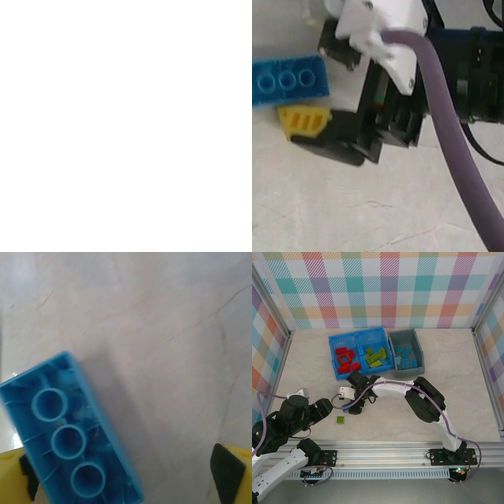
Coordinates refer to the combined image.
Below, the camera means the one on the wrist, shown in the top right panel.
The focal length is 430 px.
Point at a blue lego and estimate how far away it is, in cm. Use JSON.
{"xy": [280, 79], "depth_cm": 30.4}
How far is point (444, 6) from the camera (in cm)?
43.3
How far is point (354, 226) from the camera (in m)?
0.350
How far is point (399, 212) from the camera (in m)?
0.378
